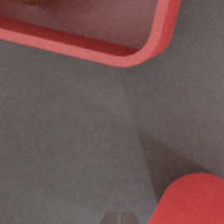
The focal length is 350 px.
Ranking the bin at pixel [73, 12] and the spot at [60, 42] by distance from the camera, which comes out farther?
bin at pixel [73, 12]
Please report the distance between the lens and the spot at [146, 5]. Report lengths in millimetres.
221
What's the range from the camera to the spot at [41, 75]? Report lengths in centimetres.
24.8
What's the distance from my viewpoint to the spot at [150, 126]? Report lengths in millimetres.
239
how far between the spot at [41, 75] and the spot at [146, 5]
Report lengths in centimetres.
8.4
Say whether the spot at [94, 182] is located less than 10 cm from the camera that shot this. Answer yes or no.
no
